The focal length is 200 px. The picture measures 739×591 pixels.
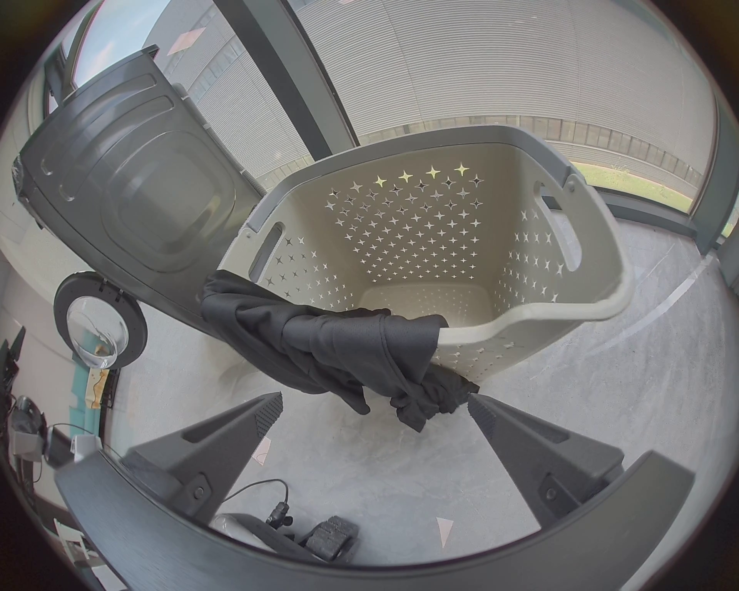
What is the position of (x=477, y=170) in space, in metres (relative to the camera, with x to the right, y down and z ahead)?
(0.149, -0.172, 0.228)

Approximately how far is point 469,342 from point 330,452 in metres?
0.450

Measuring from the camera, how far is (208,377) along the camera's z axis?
635 mm

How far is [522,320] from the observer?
8.7 centimetres

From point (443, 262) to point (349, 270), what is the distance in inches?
8.38

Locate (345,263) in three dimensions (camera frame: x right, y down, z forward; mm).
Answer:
(-53, -71, 447)

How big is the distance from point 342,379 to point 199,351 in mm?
931

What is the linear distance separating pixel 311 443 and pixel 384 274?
453 millimetres

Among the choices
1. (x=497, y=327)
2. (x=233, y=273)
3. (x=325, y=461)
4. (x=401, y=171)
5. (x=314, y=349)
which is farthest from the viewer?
(x=325, y=461)

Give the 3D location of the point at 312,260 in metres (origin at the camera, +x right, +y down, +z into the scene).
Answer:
(-0.110, -0.068, 0.376)

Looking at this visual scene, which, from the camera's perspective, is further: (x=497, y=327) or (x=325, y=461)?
(x=325, y=461)

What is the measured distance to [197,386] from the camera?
63.6 centimetres

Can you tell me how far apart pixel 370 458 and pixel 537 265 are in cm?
45.6

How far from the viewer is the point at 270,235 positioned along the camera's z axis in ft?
0.972

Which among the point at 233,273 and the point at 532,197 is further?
the point at 233,273

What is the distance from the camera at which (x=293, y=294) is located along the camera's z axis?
33.7 centimetres

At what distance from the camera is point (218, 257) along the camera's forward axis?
400 mm

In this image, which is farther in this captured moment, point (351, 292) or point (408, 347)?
point (351, 292)

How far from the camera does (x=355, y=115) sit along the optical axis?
48.0 cm

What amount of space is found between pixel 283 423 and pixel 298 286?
386mm

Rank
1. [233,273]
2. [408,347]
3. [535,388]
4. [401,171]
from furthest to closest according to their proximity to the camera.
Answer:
[535,388] > [401,171] > [233,273] > [408,347]

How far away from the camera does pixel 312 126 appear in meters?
0.405

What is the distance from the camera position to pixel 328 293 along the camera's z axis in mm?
424
